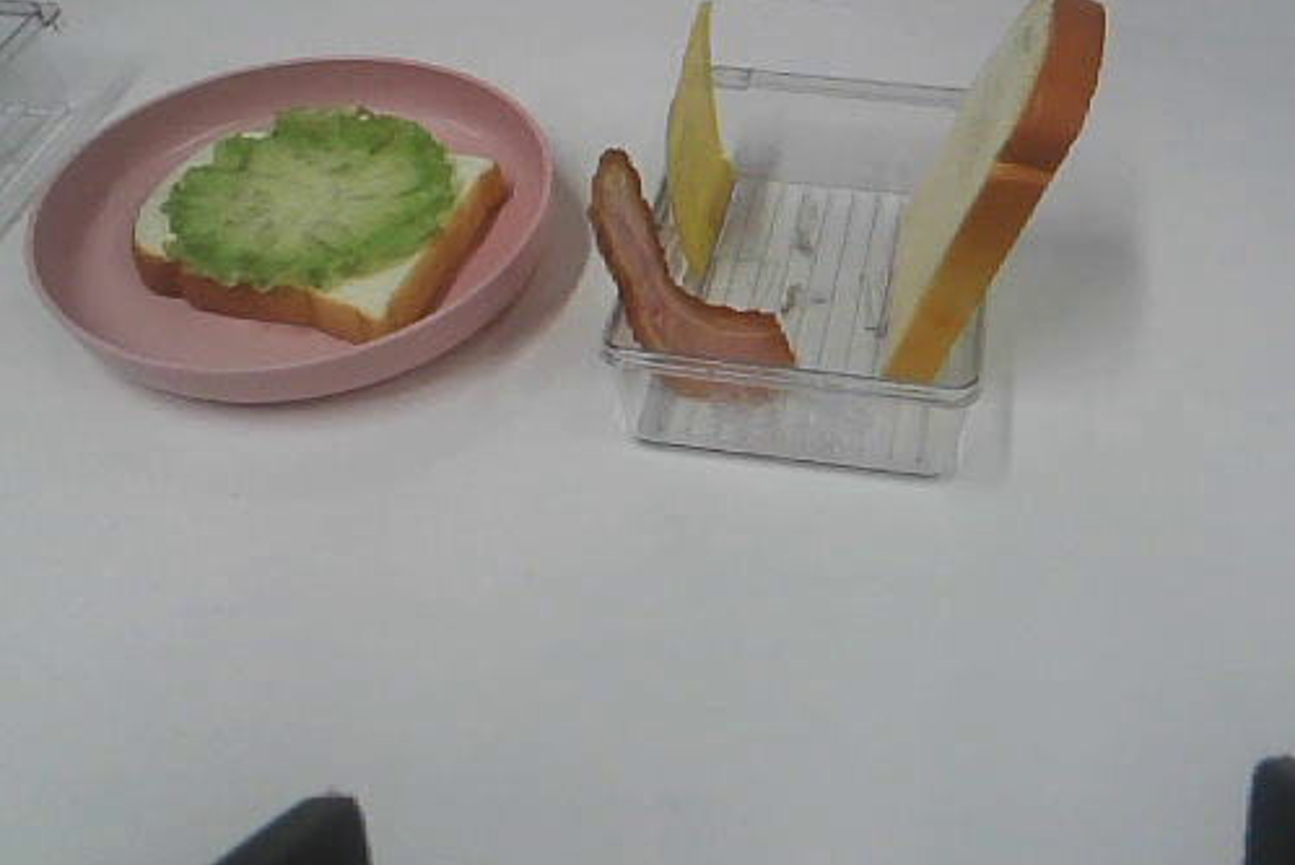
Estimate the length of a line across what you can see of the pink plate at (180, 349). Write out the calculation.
True span ≈ 19.8 cm
Edge pixels: (33, 271), (551, 191)
Span in pixels = sqrt((551 - 33)^2 + (271 - 191)^2) = 524 px
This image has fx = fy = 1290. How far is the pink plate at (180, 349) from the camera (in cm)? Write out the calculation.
Depth = focal length * true span / span in pixels = 1290 * 19.8 / 524 = 48.7 cm
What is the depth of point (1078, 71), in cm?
41.3
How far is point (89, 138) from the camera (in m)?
0.549
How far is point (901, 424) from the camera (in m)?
0.454
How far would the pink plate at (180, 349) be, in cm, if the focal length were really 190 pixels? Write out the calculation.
Depth = focal length * true span / span in pixels = 190 * 19.8 / 524 = 7.2 cm
